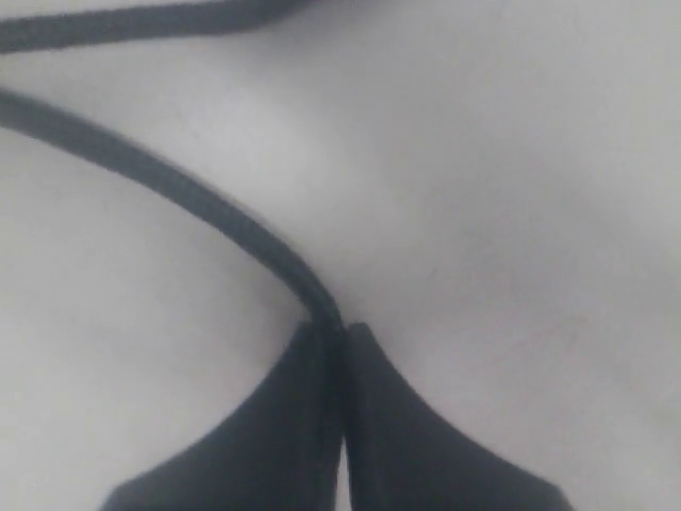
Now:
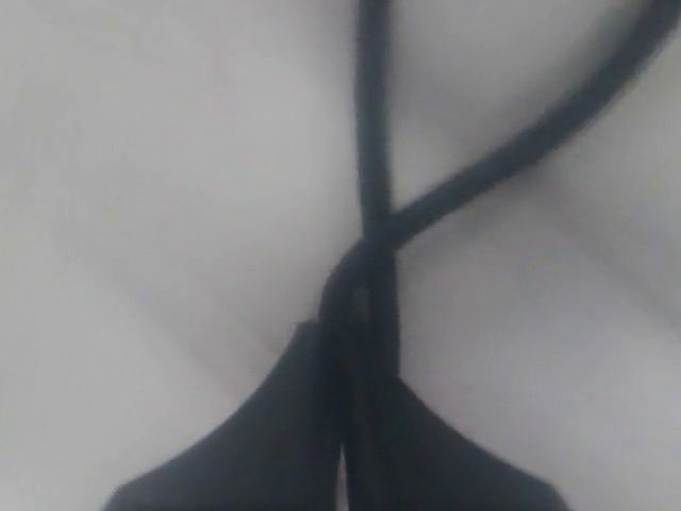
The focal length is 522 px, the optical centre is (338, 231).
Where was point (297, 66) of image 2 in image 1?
out of view
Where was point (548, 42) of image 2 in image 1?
out of view
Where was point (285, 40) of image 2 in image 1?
out of view
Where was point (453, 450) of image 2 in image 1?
on the gripper
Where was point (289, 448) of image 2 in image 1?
on the gripper
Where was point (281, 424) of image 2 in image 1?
on the gripper
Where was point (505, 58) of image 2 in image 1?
out of view
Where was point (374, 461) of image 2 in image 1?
on the gripper
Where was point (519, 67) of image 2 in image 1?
out of view
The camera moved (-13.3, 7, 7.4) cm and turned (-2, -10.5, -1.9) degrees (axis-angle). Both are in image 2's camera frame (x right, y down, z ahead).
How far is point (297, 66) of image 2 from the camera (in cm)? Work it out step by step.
Match in image 1: out of view, so can't triangulate
Depth by eye ≈ 10.3 cm
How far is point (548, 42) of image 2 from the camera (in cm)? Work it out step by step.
Match in image 1: out of view, so can't triangulate
Depth by eye ≈ 9.3 cm
